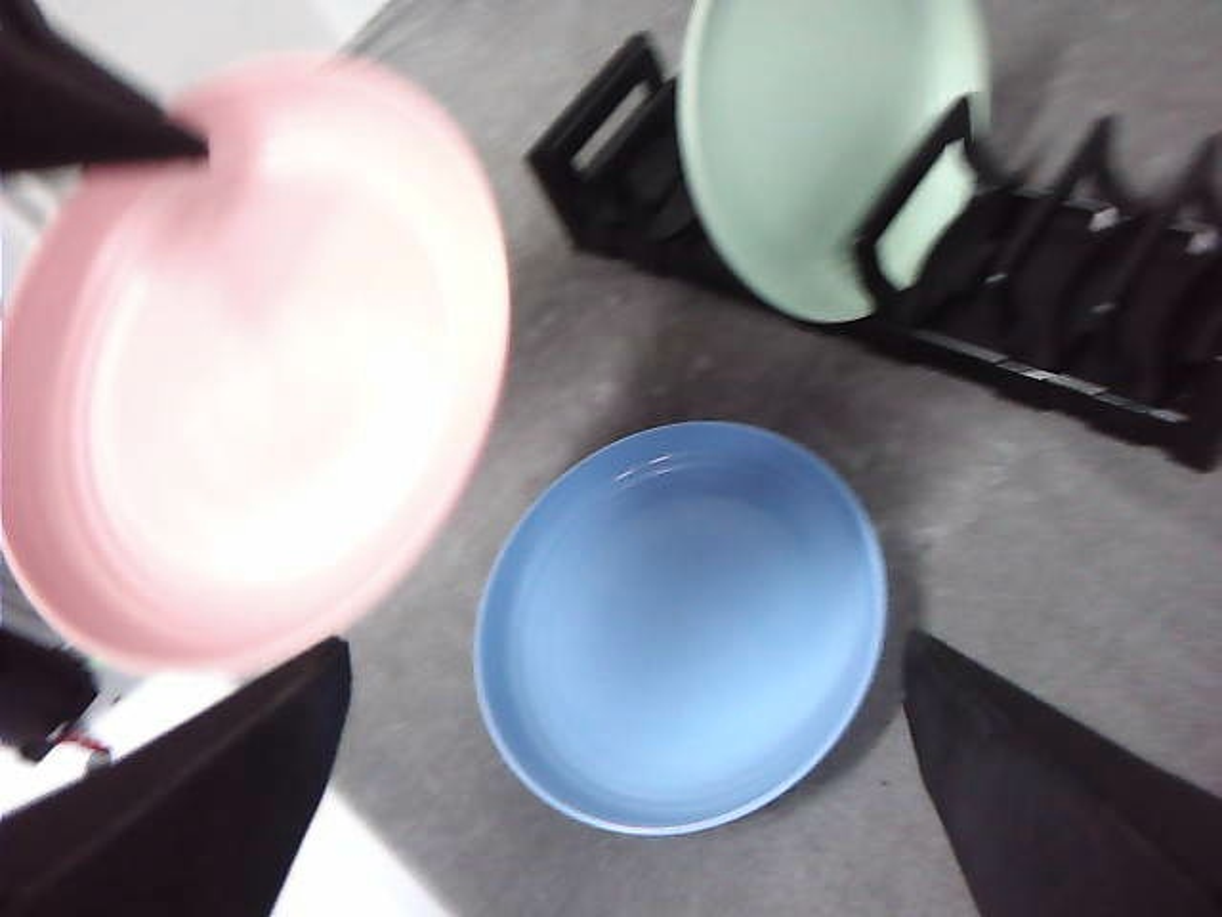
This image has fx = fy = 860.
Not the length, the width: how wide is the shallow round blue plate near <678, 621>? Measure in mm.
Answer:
Maybe 196 mm.
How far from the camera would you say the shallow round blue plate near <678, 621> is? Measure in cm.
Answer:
I'd estimate 41.3 cm.
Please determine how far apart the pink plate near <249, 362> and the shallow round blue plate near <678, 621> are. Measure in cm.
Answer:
It comes to 22.3 cm.
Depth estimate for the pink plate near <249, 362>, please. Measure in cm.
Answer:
That's 29.8 cm.
